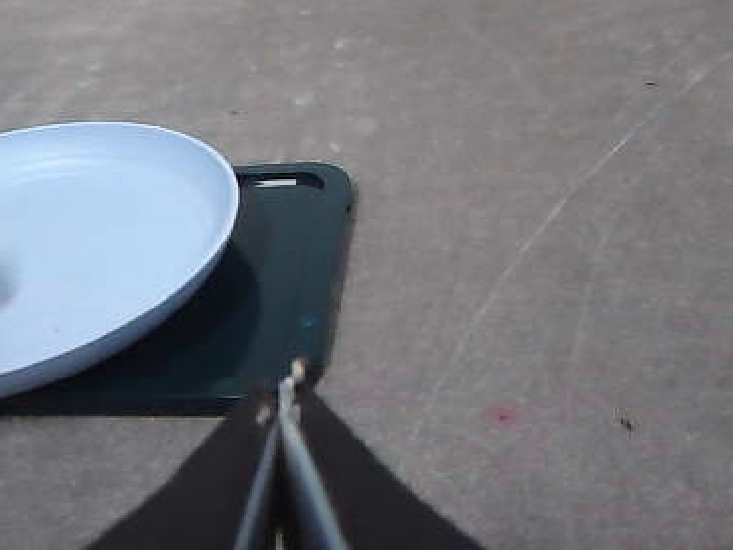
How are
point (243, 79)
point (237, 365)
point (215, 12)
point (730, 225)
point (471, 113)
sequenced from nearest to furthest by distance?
point (237, 365), point (730, 225), point (471, 113), point (243, 79), point (215, 12)

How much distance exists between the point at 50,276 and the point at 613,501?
23.4 centimetres

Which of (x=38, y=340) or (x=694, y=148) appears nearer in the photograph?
(x=38, y=340)

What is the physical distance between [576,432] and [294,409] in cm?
18.8

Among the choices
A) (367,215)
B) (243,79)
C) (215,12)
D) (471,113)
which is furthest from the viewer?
(215,12)

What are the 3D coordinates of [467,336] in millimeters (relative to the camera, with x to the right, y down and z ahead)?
(37, 22, 329)

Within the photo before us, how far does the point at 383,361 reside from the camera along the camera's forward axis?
1.054 feet

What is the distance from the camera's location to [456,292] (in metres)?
0.35

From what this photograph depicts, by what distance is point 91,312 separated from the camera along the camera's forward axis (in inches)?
13.44

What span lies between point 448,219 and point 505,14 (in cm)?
24.9

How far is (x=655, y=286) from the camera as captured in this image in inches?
13.56

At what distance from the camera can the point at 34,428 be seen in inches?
12.02

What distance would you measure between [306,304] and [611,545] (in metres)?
0.14

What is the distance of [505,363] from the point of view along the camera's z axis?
0.32 m

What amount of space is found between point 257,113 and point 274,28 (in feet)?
0.44

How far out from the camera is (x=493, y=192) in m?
0.41

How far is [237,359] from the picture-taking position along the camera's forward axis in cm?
31.9

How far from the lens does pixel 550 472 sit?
27.6 cm

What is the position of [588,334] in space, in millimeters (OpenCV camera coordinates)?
(78, 21, 325)

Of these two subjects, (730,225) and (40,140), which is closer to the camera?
(730,225)

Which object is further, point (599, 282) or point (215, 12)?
point (215, 12)

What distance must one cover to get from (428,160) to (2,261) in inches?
8.08

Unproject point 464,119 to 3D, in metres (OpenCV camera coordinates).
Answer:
(0.051, -0.082, 0.471)
